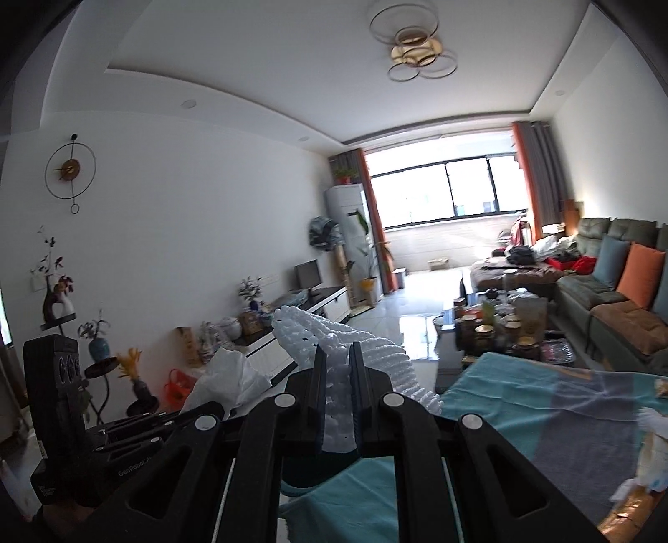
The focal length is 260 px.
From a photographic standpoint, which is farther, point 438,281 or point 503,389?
point 438,281

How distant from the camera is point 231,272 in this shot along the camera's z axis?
6.831 feet

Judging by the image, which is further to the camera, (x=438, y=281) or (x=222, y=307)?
(x=438, y=281)

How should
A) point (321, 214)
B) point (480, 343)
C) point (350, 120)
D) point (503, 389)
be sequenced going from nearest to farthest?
point (503, 389) → point (480, 343) → point (350, 120) → point (321, 214)

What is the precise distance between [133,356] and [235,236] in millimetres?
1380

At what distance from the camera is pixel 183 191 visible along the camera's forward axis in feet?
5.39

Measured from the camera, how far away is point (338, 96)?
6.622 feet

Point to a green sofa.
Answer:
(606, 301)

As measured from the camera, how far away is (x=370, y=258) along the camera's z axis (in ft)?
11.95

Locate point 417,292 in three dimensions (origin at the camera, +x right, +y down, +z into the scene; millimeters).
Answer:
(1227, 39, 3742)

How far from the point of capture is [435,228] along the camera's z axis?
15.788 feet

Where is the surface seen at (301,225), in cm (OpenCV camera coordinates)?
(-43.5, -79.0, 309.3)

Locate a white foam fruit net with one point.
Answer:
[334, 334]

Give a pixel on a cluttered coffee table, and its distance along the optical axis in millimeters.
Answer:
(501, 326), 954 millimeters

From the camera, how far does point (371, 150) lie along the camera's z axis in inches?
146.99

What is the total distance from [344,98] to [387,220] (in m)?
3.40

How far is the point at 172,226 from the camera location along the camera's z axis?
156.5 centimetres

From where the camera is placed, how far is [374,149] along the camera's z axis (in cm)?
371.9

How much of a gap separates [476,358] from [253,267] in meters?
2.00

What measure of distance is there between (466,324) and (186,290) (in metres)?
1.81
